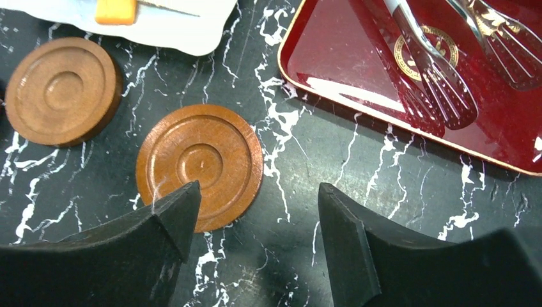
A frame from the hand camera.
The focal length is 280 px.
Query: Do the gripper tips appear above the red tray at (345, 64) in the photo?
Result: no
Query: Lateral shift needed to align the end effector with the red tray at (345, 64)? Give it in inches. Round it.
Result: 3 in right
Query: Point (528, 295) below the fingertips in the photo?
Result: yes
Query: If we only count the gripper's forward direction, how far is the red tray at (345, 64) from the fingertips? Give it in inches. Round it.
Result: 6 in
